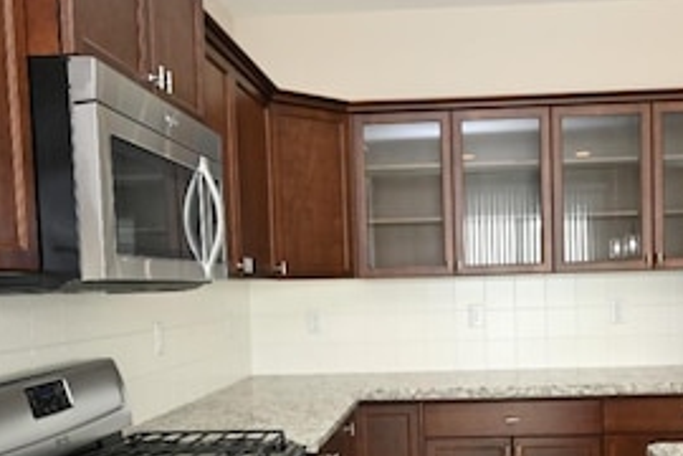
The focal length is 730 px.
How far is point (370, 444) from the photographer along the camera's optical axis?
3.08 m

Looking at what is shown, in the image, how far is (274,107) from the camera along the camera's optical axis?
10.8 ft

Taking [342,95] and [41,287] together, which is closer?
[41,287]

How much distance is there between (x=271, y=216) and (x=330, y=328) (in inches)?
31.6

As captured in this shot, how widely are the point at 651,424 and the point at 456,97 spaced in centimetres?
171

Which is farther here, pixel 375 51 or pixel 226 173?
pixel 375 51

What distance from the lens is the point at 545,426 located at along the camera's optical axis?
2.99 meters

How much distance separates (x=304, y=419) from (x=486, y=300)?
147 cm

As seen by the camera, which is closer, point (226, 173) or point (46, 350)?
point (46, 350)

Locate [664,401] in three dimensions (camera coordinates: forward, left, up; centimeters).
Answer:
(291, -139, -74)

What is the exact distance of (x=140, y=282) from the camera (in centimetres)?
158

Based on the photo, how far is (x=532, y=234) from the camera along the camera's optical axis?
333 cm

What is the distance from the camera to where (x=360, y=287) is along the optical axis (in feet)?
12.2

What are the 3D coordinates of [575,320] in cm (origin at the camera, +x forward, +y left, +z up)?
(351, -118, -47)

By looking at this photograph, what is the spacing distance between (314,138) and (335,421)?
1.44 m

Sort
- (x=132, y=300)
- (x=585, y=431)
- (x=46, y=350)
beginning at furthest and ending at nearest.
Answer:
(x=585, y=431) > (x=132, y=300) > (x=46, y=350)

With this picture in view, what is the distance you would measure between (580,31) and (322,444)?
246cm

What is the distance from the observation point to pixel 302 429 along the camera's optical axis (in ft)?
7.43

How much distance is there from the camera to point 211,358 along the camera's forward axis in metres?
3.16

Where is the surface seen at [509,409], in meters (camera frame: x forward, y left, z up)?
(3.01, -0.74, -0.79)

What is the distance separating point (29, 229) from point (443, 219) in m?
2.24

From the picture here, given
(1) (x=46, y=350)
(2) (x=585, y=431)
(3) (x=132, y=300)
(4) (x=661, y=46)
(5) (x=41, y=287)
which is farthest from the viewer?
(4) (x=661, y=46)

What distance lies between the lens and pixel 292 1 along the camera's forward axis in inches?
144
